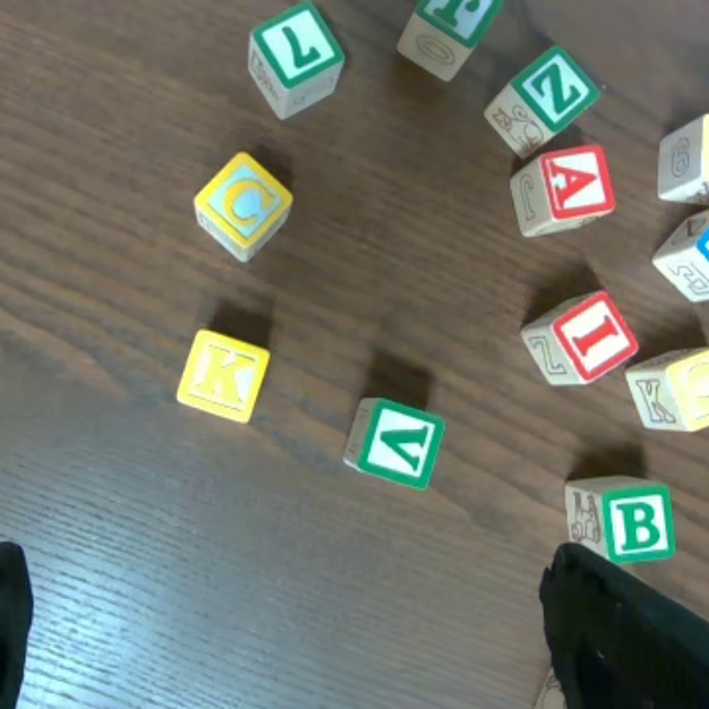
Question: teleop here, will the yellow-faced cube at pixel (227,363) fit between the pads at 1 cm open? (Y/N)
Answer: N

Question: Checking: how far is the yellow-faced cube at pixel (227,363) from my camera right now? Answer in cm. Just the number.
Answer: 25.2

